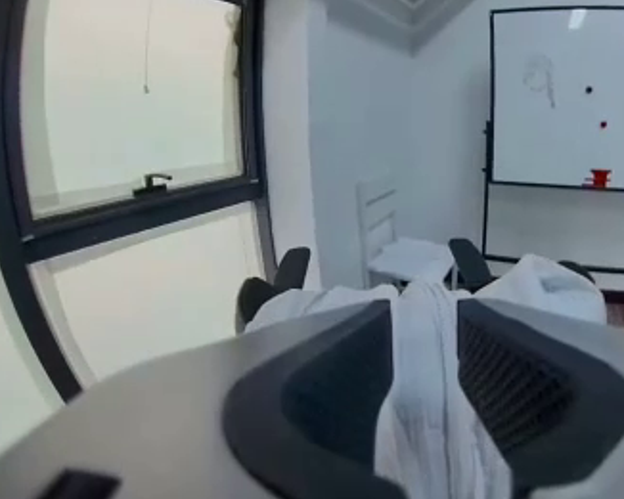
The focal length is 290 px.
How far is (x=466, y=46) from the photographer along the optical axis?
1.26m

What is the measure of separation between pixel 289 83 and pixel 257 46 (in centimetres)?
24.8

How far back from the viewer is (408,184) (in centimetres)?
182.1

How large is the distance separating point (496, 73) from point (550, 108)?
1.069ft

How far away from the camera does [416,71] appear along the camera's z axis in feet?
5.07

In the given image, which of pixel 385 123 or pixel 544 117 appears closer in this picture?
pixel 544 117

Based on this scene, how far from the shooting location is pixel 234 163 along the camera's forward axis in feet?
4.05

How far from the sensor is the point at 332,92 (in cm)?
109.7

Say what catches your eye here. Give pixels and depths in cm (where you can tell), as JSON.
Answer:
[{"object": "whiteboard", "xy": [607, 102], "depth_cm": 70.6}, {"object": "clothing", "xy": [433, 427]}]

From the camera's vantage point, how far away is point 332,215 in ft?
4.12

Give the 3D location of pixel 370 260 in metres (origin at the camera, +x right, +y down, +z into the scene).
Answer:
(0.300, 0.067, 1.556)

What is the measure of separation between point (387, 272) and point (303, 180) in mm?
639

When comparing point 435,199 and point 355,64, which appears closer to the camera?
point 355,64

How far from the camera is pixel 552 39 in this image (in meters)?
0.76

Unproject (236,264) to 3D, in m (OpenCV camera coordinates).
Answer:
(-0.330, 0.071, 1.376)

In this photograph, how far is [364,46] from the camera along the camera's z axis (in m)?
1.17

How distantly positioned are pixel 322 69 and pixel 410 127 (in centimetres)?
95.0
